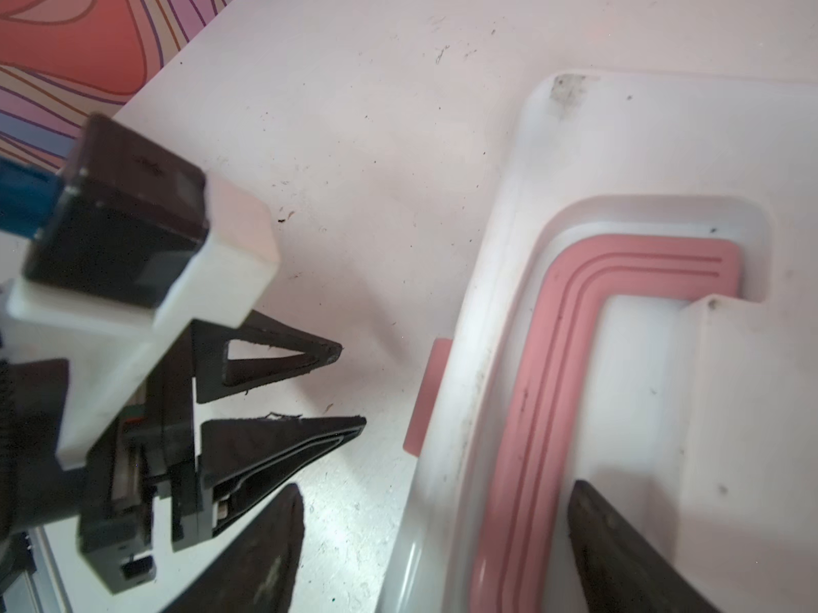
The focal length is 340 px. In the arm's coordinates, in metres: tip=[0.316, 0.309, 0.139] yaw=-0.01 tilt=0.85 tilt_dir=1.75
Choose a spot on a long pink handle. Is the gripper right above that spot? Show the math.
Long pink handle: at (683, 269)
Going straight down, the gripper lands at: (428, 499)
Gap right in the image ≈ 0.077 m
Gap up in the image ≈ 0.059 m
Image right, in the arm's axes = (cos(yaw), sin(yaw)) = (cos(-0.01), sin(-0.01)) = (1.000, -0.010)
Image up, in the arm's axes = (-sin(yaw), cos(yaw)) = (0.010, 1.000)
Move = gap right × image right + gap up × image up = 0.077 × (1.000, -0.010) + 0.059 × (0.010, 1.000) = (0.078, 0.058) m
Target = tip + move = (0.316, 0.309) + (0.078, 0.058) = (0.394, 0.367) m
Distance to move = √(0.078² + 0.058²) = 0.097 m
Lined up (within 0.02 m)? 0.097 ≥ 0.02, so no
